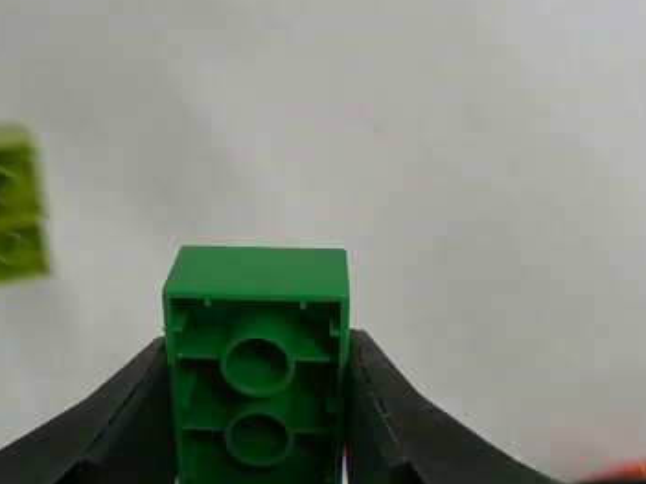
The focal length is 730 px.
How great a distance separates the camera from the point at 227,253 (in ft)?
0.465

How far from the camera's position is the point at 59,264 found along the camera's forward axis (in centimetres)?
47.3

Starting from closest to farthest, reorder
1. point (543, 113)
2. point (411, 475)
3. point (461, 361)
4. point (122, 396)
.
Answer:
point (411, 475) < point (122, 396) < point (461, 361) < point (543, 113)

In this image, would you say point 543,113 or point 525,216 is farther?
point 543,113

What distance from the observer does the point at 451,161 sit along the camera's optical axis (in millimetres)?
487

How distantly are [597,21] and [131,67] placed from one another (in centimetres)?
34.0

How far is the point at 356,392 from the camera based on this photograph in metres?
0.112

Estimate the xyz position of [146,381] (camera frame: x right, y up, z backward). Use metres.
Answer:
(-0.028, -0.022, -0.113)

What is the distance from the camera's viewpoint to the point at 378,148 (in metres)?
0.495

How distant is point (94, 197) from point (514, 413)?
0.999ft

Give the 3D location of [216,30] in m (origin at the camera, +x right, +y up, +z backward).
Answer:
(-0.081, 0.160, -0.551)

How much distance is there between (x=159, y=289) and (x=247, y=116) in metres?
0.140

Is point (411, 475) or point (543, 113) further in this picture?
point (543, 113)

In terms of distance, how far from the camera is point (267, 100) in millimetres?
519

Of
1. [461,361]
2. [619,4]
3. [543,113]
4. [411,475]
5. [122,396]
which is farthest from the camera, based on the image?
[619,4]

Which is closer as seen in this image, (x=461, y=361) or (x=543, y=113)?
(x=461, y=361)

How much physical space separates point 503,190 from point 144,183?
239 mm

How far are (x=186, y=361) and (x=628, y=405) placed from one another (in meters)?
0.346

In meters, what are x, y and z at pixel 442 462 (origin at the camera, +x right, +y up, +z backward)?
(0.013, -0.025, -0.081)

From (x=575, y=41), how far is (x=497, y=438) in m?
0.287

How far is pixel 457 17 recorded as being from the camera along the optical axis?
53.9cm

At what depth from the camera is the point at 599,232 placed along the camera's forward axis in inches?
17.98

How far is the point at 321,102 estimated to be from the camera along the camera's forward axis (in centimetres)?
51.5
